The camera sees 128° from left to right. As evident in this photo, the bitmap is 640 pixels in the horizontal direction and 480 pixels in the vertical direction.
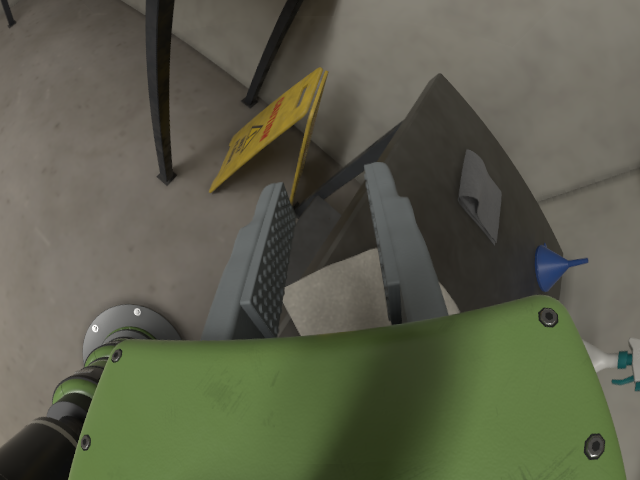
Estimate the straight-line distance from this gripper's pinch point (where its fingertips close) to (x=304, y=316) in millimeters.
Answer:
166

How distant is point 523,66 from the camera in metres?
0.571

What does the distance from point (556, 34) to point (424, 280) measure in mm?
904

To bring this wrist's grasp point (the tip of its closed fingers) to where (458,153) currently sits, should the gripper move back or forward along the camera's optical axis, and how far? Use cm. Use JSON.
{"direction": "forward", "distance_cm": 30.8}

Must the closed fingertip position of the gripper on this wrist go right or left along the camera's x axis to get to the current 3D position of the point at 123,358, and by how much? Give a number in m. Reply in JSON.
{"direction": "left", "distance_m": 0.052}

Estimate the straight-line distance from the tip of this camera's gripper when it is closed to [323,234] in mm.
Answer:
862

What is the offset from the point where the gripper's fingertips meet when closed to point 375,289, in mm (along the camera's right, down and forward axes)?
(54, 82, 151)

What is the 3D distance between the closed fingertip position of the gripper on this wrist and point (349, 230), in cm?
17.7

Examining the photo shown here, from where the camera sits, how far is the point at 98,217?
0.875 m

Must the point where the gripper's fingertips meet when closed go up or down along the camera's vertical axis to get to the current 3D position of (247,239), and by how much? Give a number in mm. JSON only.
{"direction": "down", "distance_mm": 30}

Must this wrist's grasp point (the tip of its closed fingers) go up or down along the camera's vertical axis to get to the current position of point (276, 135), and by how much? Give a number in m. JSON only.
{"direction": "up", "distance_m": 0.247}

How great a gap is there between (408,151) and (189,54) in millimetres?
1394

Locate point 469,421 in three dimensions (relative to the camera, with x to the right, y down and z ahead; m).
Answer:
(0.021, 0.026, 0.031)

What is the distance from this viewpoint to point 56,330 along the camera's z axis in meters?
0.713

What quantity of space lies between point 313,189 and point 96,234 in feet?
3.166

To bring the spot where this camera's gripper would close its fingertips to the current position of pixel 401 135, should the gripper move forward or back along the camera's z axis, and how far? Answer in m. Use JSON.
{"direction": "forward", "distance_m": 0.252}

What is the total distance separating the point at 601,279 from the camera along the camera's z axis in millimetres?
500

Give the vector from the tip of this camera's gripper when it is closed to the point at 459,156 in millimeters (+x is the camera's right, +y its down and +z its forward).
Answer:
(243, -118, 308)

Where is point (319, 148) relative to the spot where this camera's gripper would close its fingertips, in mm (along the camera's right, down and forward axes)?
(-7, -425, 1229)

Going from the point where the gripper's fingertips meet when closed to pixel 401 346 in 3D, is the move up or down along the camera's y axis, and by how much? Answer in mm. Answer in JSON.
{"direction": "down", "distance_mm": 48}
